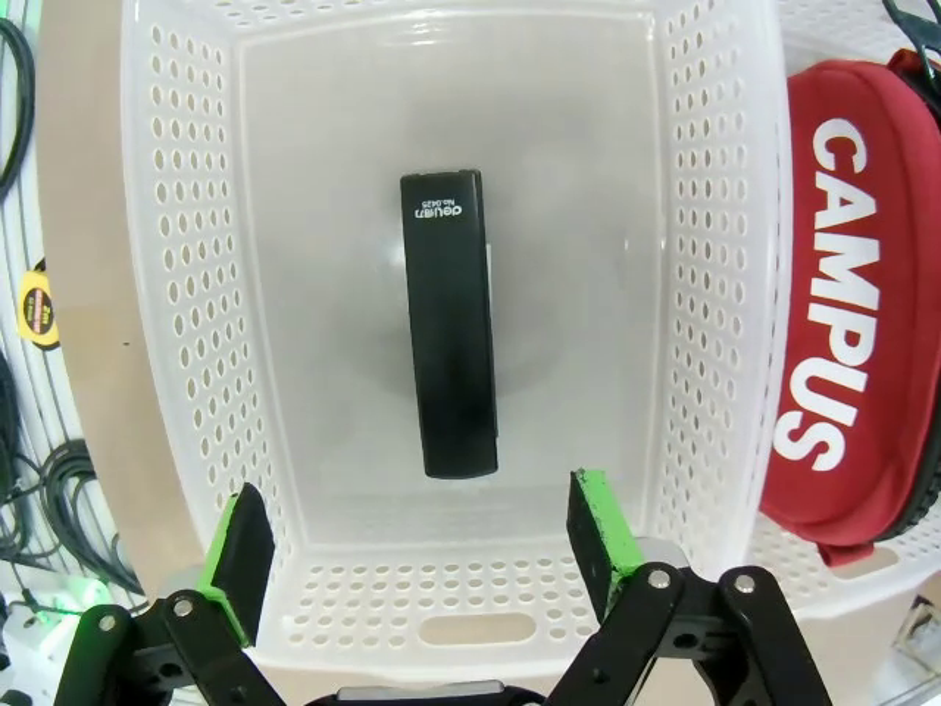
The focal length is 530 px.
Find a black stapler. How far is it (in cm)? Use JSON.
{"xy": [449, 318], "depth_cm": 18.8}
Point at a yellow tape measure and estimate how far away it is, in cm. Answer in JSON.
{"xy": [37, 305], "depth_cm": 32.7}
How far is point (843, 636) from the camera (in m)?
0.313
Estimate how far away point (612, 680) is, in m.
0.072
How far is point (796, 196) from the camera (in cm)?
19.5
